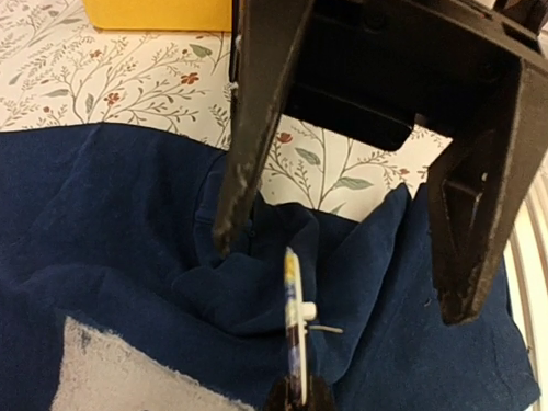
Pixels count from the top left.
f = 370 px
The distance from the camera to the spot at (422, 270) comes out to 0.230 meters.
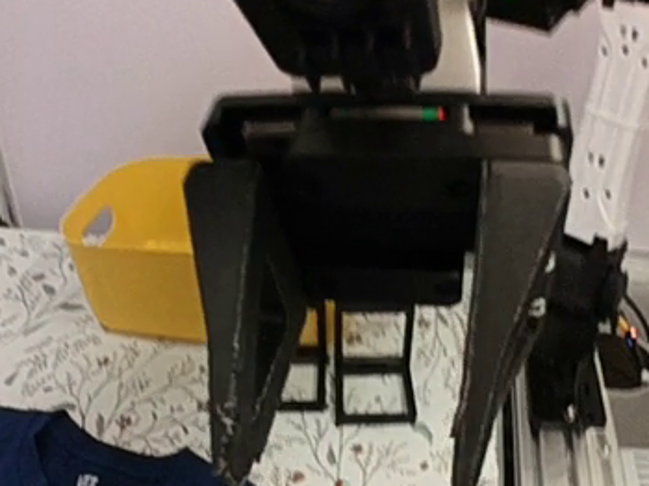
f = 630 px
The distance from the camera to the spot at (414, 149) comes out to 0.151 meters.
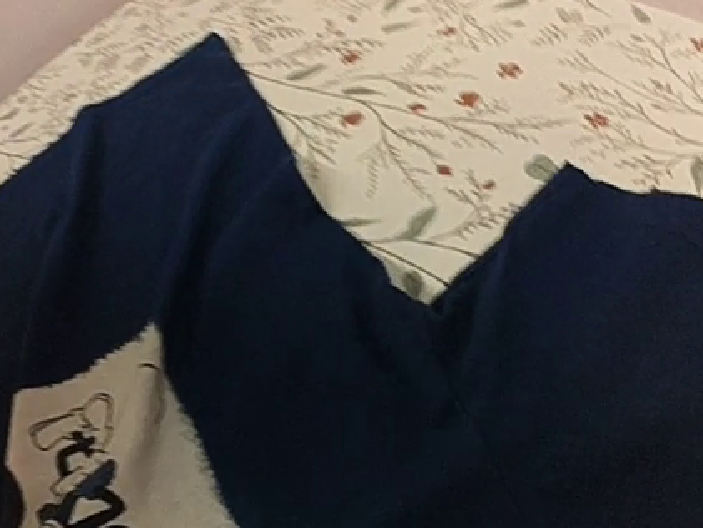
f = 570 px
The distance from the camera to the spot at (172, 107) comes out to 0.412 meters.
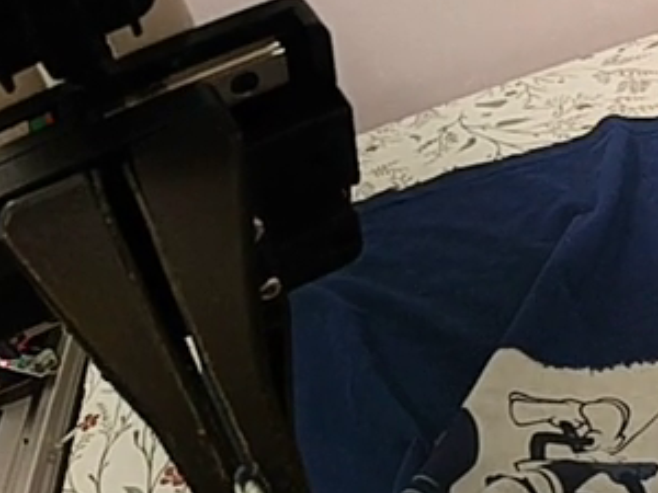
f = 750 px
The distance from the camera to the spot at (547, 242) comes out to 0.396 meters.
